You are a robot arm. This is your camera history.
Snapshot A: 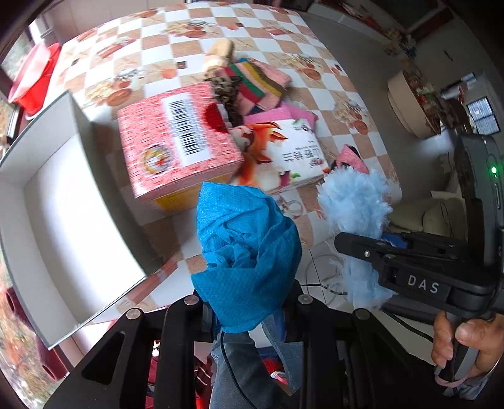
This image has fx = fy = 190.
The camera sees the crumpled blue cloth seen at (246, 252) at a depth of 8.5 cm.
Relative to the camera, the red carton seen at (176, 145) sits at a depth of 11.8 cm.
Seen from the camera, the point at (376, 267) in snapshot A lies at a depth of 11.2 cm.
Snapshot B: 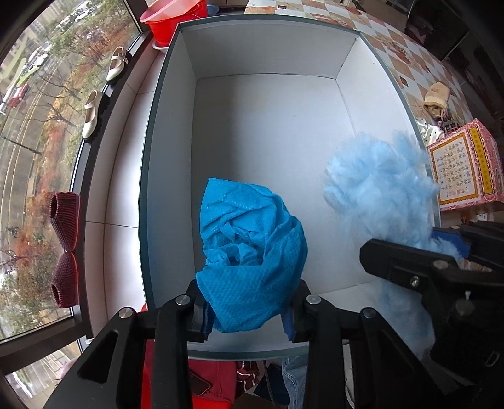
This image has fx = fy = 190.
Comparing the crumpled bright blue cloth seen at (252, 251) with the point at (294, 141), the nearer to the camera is the crumpled bright blue cloth seen at (252, 251).
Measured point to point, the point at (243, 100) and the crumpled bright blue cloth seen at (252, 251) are 19.7 cm apart.
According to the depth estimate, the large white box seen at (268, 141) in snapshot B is 19.9 cm from the camera.
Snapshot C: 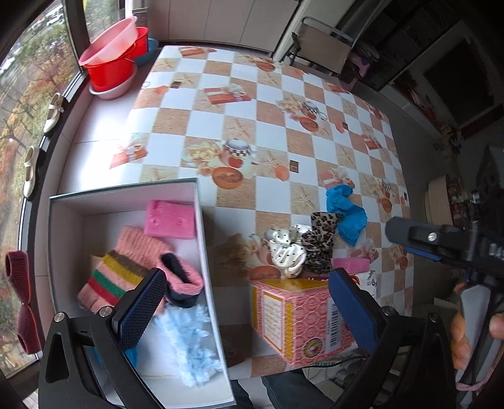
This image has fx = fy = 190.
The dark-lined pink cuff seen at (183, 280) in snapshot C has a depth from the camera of 21.7 cm.
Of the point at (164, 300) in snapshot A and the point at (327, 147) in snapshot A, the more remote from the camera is the point at (327, 147) in snapshot A.
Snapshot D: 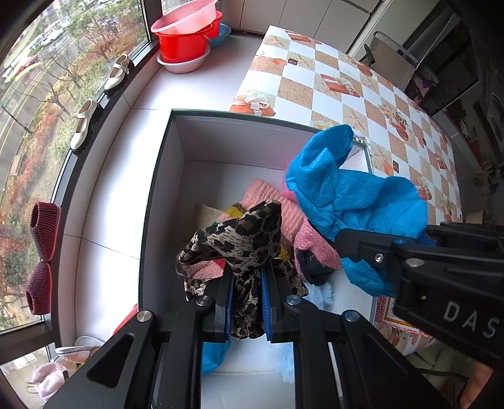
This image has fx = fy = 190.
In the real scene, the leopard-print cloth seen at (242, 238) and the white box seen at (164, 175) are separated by 11.1 cm, point to point.
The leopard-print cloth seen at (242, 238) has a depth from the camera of 7.9 cm.
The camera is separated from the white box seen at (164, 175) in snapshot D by 15.4 cm.
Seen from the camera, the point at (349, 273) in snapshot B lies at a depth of 17.9 cm.
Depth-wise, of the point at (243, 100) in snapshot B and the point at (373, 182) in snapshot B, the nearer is the point at (373, 182) in snapshot B.
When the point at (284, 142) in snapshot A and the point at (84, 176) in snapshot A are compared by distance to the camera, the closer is the point at (84, 176) in snapshot A.
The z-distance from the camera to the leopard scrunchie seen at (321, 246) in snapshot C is 28.1 cm.
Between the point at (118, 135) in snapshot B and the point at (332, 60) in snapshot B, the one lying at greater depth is the point at (118, 135) in snapshot B.
